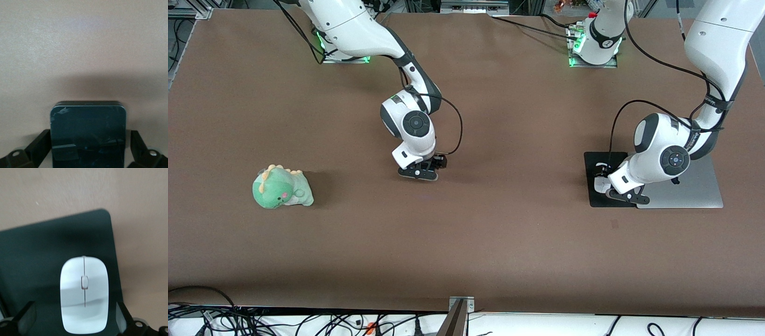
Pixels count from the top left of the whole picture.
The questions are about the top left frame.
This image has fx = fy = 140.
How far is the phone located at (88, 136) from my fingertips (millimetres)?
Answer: I estimate 34 mm.
